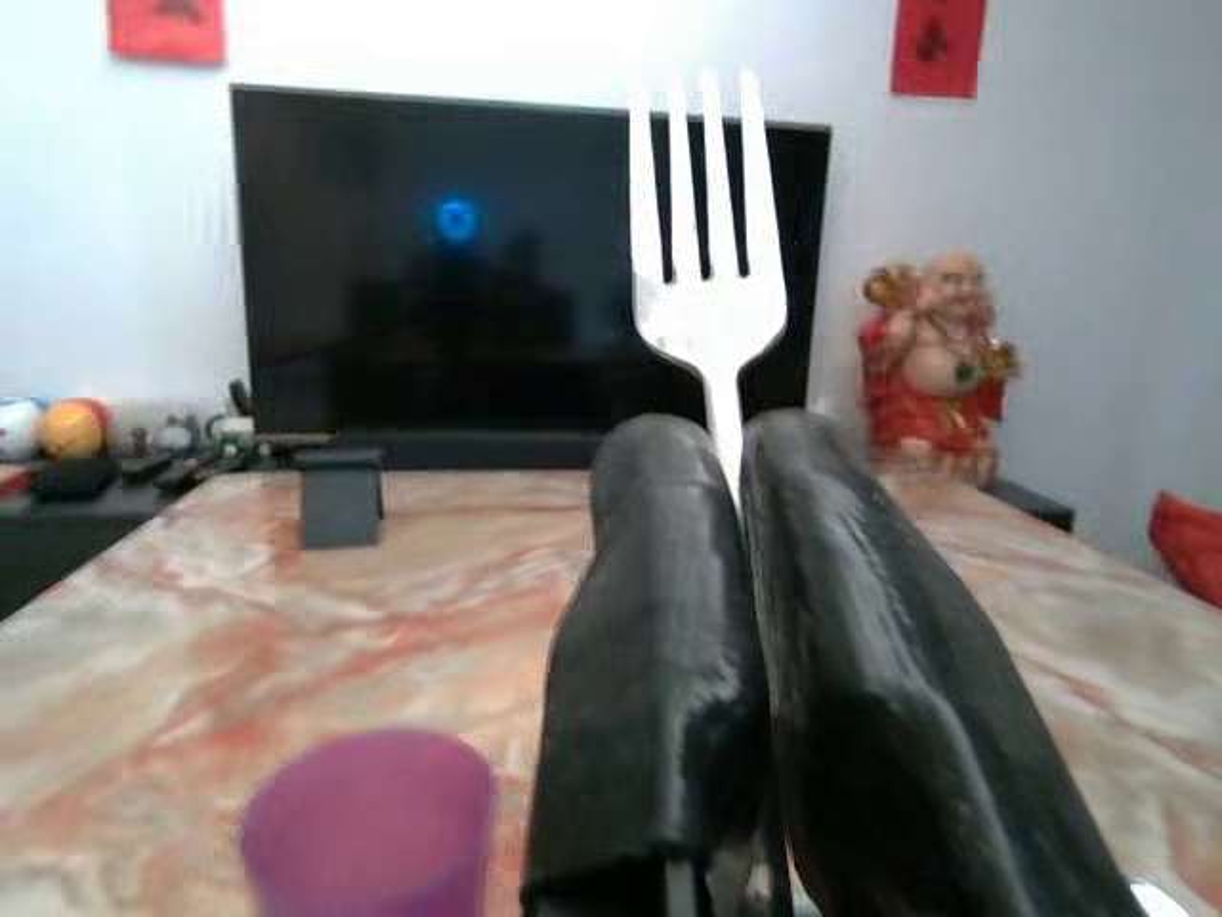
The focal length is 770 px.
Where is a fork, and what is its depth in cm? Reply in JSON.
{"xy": [711, 325], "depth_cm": 12.5}
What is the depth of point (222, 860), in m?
0.33
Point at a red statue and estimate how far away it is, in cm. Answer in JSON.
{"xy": [936, 363], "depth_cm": 148.8}
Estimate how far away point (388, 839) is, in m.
0.25
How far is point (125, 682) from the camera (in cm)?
45.6
